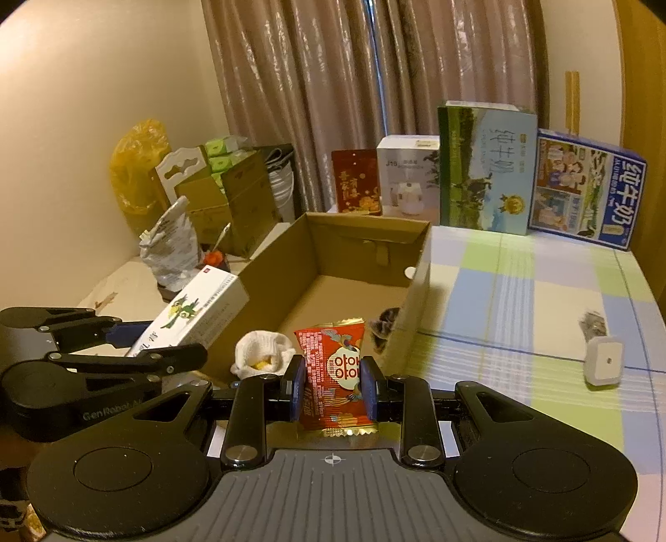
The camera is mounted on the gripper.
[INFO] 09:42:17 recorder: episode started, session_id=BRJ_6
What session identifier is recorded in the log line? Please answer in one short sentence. The session identifier is BRJ_6.
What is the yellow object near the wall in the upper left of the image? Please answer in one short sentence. It is a yellow plastic bag.
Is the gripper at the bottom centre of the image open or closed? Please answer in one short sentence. The gripper is closed on an object.
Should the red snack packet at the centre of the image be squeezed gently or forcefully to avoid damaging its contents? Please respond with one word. Gently
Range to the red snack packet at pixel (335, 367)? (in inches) About 5.5 inches
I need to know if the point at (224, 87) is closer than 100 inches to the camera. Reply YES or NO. YES
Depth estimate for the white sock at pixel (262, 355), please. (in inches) About 14.3 inches
